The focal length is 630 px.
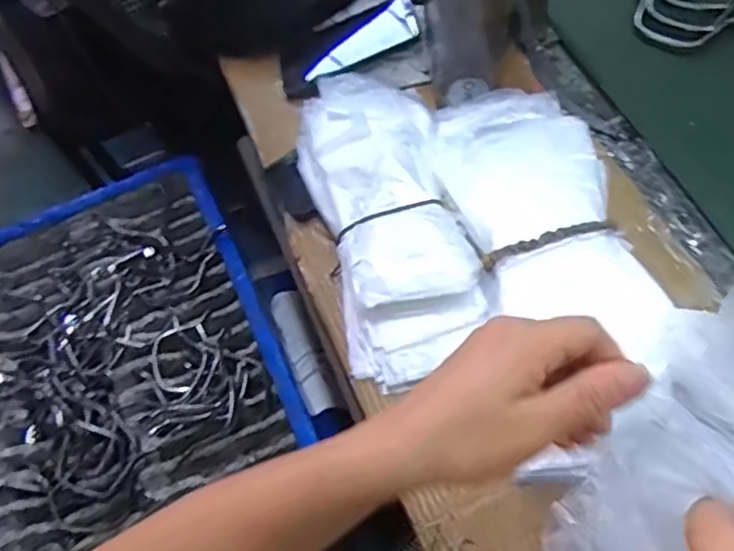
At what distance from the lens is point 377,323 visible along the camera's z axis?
54.2cm

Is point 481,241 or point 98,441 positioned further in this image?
point 98,441

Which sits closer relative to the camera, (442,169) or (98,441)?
(442,169)

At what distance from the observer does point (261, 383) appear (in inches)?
31.72

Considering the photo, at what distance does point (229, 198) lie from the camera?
143.8 cm

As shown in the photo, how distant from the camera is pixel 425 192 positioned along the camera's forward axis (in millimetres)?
576

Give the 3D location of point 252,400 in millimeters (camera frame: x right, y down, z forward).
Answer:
(-136, 155, 791)

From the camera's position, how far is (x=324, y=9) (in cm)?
76.7

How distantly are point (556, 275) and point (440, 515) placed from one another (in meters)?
0.215

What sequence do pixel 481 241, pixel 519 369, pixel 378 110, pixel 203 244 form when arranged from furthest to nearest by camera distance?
pixel 203 244 → pixel 378 110 → pixel 481 241 → pixel 519 369

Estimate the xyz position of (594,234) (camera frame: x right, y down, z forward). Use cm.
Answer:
(19.2, -3.4, 51.7)

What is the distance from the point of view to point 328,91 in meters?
0.625

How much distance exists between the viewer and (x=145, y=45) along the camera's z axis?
3.443ft

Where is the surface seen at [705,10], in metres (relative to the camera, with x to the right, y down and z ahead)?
(0.365, -0.284, 0.664)

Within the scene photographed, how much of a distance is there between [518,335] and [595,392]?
4.5 cm

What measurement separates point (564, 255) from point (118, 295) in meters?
0.584

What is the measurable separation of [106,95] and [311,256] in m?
0.827

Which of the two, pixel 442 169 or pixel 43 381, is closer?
pixel 442 169

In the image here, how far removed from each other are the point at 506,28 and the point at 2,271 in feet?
2.541

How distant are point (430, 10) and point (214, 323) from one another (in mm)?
474

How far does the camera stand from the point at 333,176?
23.55 inches

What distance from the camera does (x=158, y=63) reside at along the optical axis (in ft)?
3.625

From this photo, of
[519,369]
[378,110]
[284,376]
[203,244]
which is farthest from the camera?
[203,244]
